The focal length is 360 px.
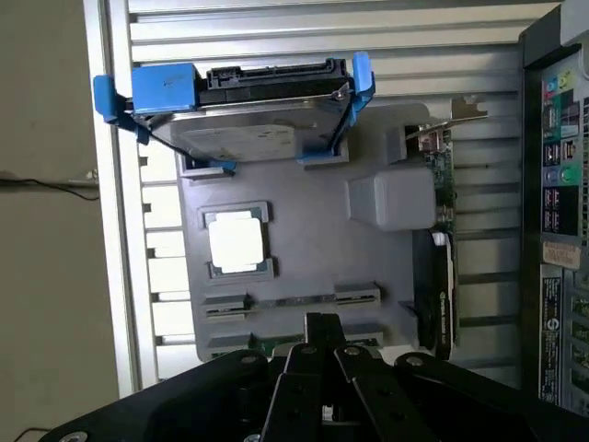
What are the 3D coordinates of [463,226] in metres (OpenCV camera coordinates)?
(0.151, 0.002, 0.322)

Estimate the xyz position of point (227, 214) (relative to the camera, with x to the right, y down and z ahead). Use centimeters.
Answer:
(-5.4, -0.9, 29.8)

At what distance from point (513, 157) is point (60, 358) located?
1.43 m

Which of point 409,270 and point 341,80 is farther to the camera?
point 409,270

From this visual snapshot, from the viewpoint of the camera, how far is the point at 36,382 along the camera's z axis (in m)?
1.23

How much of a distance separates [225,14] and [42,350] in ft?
4.43

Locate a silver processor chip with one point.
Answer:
[239,245]

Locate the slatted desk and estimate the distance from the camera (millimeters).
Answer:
(277, 38), 311 millimeters

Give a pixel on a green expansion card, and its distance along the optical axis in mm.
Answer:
(444, 179), 237 mm

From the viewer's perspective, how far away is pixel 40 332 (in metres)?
1.21

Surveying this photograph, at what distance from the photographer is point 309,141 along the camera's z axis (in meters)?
0.24

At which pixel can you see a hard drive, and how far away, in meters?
(249, 111), 0.162 meters

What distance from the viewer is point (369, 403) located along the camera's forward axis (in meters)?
0.08

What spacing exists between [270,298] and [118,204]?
157 millimetres

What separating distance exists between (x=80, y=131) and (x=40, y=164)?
0.18m

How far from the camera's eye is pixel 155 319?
0.32 metres

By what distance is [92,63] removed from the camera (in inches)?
12.09

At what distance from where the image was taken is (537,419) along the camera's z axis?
0.07 meters

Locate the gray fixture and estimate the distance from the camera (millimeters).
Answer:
(314,229), 311 millimeters

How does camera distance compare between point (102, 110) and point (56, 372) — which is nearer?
point (102, 110)

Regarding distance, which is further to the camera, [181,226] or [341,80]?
[181,226]

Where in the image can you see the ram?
(269,343)

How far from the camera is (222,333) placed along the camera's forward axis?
12.44 inches
